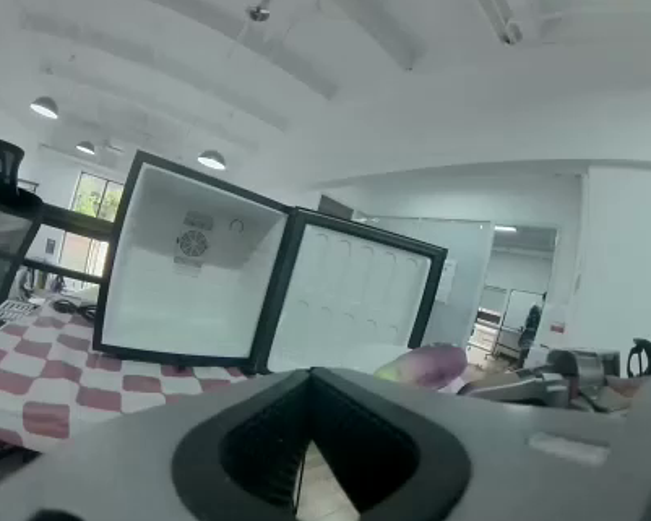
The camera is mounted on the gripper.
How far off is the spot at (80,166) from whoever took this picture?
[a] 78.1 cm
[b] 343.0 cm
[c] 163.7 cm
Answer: b
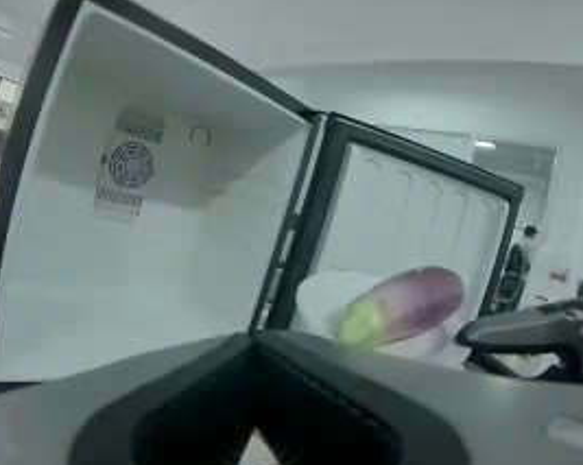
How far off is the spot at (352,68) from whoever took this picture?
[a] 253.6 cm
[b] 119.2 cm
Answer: a
